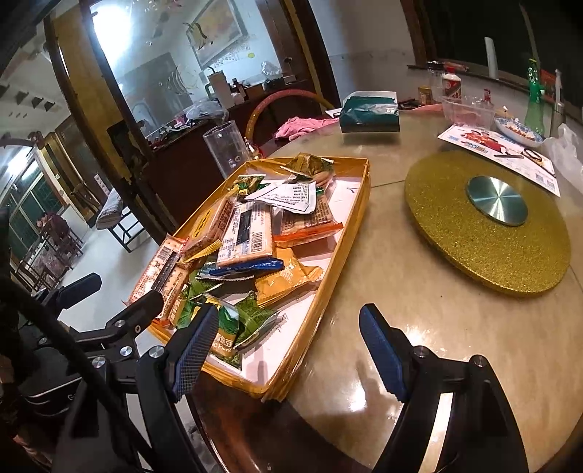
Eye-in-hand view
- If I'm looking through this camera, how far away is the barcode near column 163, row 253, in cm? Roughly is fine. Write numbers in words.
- Twenty-five centimetres
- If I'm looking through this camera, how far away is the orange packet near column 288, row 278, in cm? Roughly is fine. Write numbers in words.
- Twenty centimetres
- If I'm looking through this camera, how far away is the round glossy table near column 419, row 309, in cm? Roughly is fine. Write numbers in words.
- Twenty centimetres
